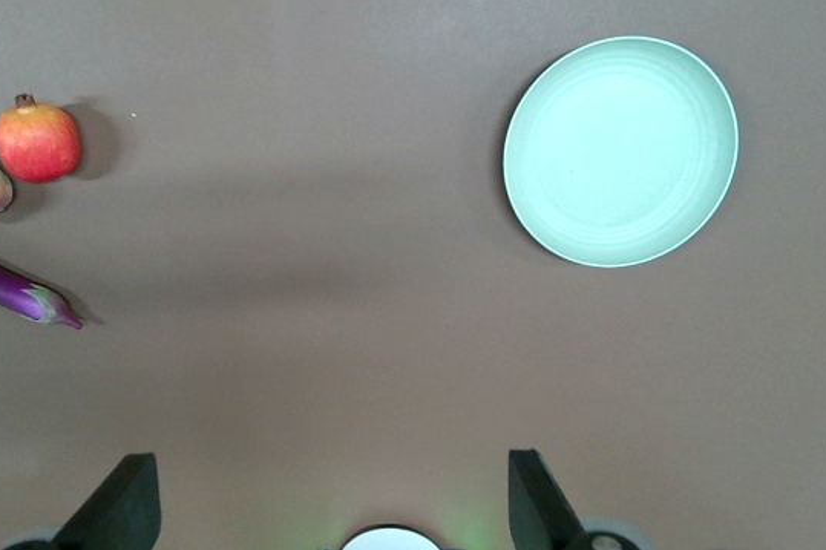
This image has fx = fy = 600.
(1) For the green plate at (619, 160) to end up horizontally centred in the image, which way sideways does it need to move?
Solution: Left.
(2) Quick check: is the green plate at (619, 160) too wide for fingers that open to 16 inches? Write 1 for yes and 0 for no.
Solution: 0
